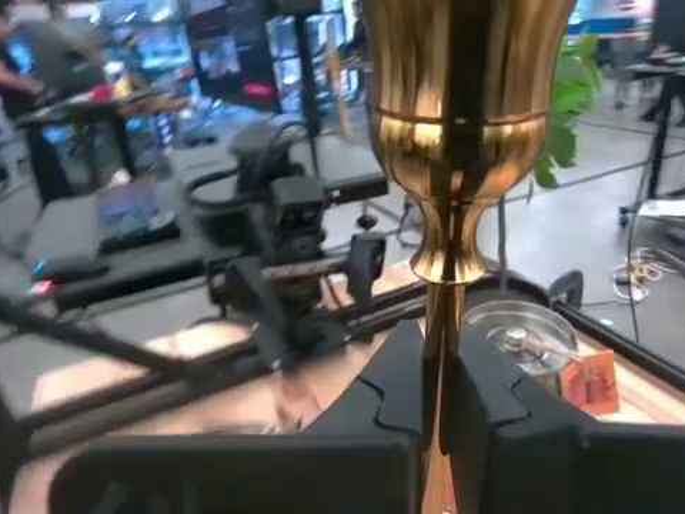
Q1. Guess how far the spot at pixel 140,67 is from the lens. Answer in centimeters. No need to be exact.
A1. 347 centimeters

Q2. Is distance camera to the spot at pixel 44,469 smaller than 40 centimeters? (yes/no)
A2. no

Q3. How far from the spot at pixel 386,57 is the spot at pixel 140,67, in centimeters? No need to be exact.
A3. 394 centimeters

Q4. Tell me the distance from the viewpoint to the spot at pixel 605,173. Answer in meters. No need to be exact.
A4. 3.77 meters

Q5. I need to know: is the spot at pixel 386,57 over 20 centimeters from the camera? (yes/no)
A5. no

